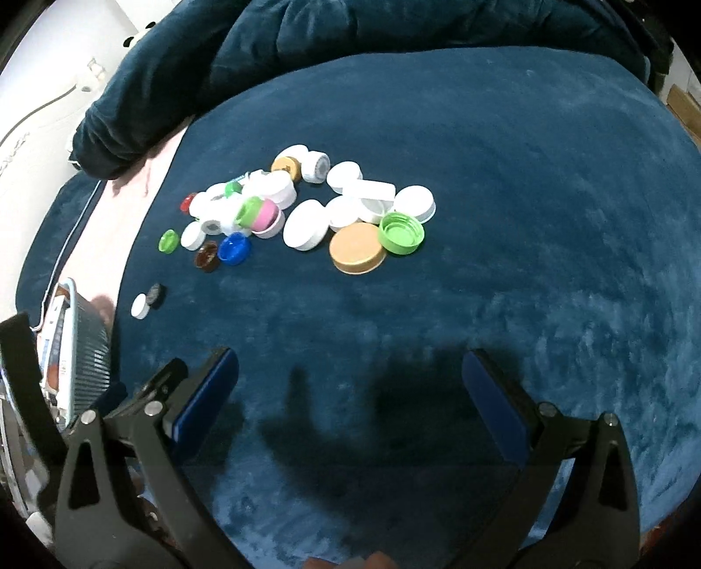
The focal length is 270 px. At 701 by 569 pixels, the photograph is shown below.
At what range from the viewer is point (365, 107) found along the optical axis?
0.834 feet

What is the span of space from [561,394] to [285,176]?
0.248 meters

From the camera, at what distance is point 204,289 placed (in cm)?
21.4

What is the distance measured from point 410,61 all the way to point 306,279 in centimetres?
35.1

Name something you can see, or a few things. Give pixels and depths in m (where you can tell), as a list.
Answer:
- green cap (402,232): 0.165 m
- blue cap (235,248): 0.209 m
- rumpled dark blue duvet (307,48)
- small red cap (187,202)
- big gold cap (357,248): 0.169 m
- brown cap (207,257): 0.224 m

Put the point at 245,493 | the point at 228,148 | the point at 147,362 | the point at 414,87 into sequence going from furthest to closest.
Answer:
the point at 228,148 → the point at 414,87 → the point at 147,362 → the point at 245,493

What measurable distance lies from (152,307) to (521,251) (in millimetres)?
327

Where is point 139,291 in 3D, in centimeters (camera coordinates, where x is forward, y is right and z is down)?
(25.8, -25.6, 1.3)

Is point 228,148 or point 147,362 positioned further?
point 228,148

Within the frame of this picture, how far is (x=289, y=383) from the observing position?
155 millimetres

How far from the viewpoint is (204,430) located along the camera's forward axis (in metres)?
0.069

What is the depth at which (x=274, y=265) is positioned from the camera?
0.649 feet

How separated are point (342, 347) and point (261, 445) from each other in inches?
3.37

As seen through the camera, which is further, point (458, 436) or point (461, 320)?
point (461, 320)

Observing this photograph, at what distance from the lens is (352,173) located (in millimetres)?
201

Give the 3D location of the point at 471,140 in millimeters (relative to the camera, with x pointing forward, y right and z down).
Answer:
(187, 105, -119)

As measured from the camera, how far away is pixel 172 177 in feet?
1.187

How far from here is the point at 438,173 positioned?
18.4 cm
